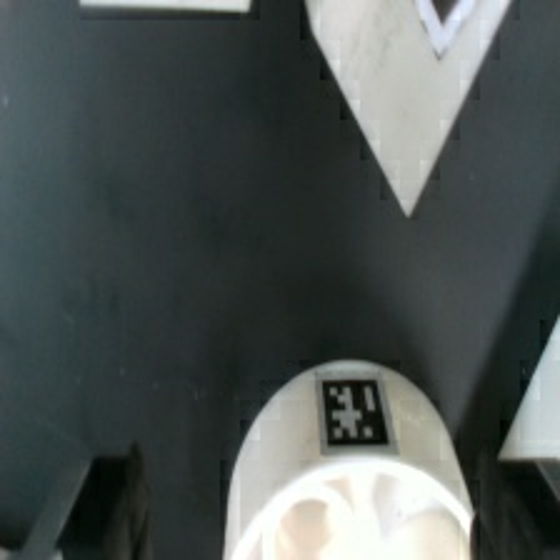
[INFO] the spot at (321, 258) depth (from camera): 13.8 centimetres
[INFO] the spot at (488, 273) depth (from camera): 14.1 centimetres
[INFO] the marker board seen at (401, 113) depth (from camera): 8.9 centimetres
[INFO] the spot at (448, 388) depth (from camera): 15.5 centimetres
